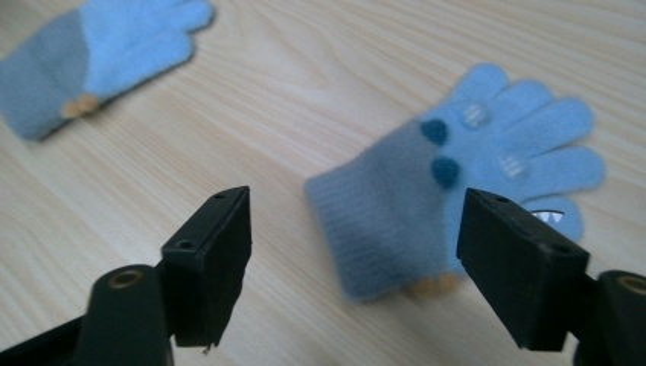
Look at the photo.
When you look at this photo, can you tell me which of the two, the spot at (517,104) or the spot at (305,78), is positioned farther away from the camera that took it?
The spot at (305,78)

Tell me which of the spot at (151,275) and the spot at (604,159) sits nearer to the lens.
The spot at (151,275)

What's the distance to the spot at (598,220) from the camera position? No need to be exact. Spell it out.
Fourteen centimetres

